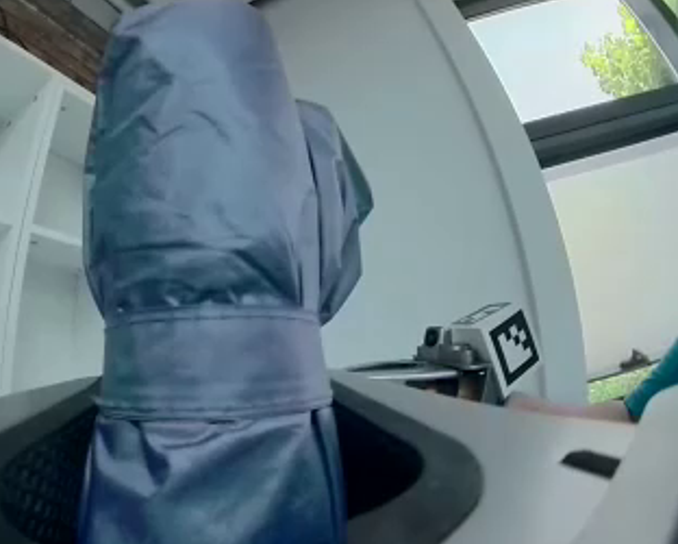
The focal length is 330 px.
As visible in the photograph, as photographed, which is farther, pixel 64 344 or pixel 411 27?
pixel 411 27

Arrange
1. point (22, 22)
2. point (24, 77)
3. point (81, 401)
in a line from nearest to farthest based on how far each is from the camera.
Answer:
point (81, 401)
point (24, 77)
point (22, 22)

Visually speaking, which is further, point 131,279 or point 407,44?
point 407,44

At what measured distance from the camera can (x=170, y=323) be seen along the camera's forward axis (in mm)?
82

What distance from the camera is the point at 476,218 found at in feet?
2.61

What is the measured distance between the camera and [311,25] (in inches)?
39.97

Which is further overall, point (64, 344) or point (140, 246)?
point (64, 344)

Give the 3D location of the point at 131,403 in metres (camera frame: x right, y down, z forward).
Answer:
(-0.055, 0.040, 0.079)

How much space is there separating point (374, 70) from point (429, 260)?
582 millimetres

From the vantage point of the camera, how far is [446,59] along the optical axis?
0.87m

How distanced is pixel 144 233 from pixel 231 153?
36 millimetres

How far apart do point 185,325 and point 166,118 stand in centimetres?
6.3

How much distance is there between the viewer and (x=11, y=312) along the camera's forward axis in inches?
12.09

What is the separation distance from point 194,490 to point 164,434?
18mm

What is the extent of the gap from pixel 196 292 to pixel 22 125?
26.03 inches

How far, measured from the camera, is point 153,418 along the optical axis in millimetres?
79

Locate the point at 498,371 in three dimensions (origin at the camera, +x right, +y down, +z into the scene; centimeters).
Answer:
(13.5, 8.2, 28.6)

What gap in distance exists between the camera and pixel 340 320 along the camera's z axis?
0.83 m

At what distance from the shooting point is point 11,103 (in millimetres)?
381

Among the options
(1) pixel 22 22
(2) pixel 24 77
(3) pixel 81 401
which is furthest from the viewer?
(1) pixel 22 22

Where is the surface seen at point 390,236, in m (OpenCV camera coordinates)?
(0.126, -0.086, 0.841)

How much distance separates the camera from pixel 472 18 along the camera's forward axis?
1.22m
